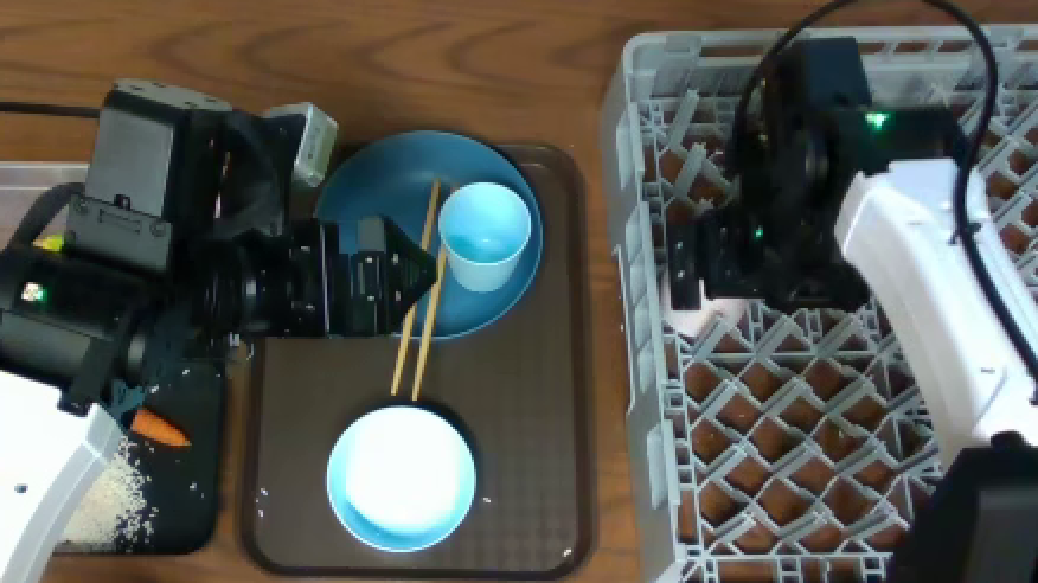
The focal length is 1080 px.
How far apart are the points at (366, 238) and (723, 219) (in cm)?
30.7
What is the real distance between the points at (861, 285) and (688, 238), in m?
0.127
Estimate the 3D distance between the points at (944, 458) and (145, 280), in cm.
37.1
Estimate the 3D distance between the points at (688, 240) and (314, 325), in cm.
33.2
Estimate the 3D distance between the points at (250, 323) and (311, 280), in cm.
4.0
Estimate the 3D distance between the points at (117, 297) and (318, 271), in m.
0.146
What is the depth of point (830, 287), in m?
0.752
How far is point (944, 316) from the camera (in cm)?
50.5
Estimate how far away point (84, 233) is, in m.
0.498
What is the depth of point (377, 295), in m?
0.575
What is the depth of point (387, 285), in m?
0.578
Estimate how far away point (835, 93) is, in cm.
65.2
